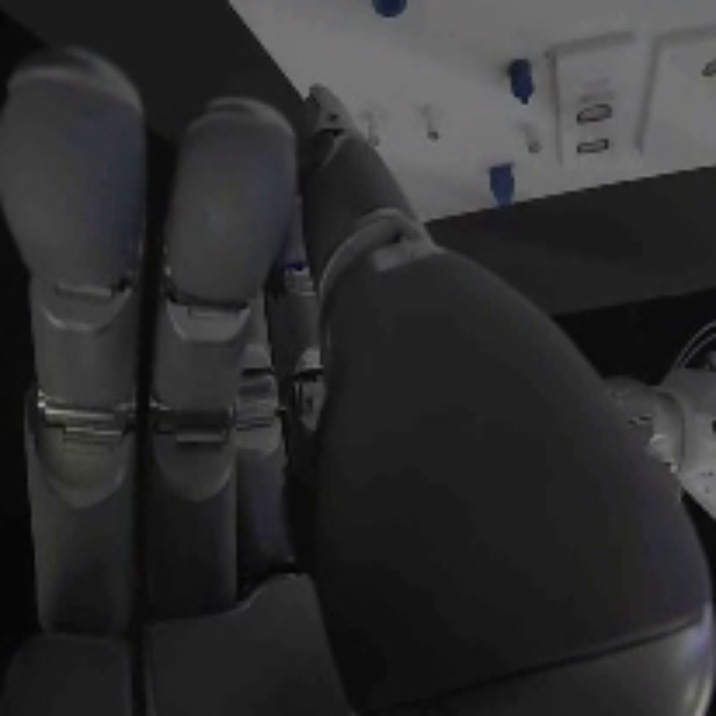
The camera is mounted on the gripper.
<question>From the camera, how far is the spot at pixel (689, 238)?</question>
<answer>Around 460 millimeters.</answer>
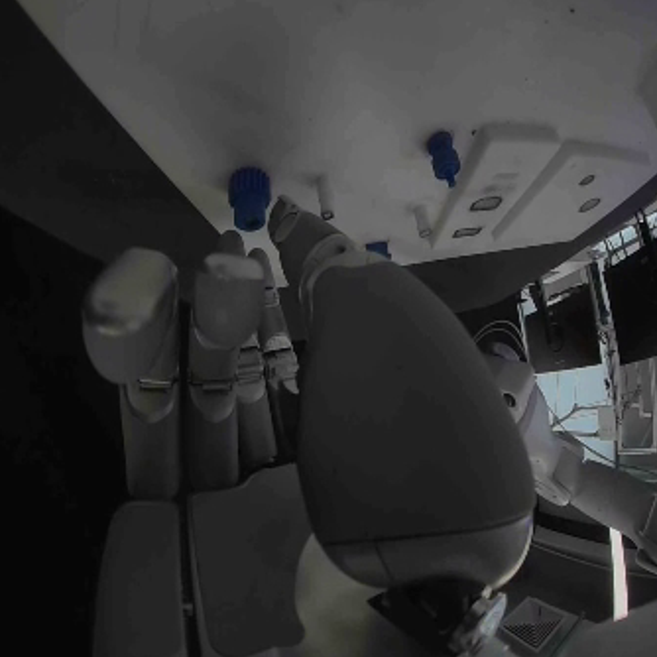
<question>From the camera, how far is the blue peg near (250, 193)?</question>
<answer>Around 117 millimeters.</answer>
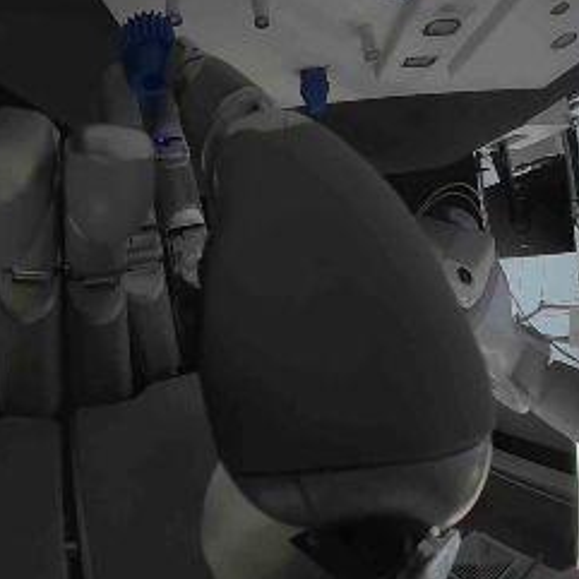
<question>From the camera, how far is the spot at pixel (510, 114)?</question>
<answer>Around 358 millimeters.</answer>
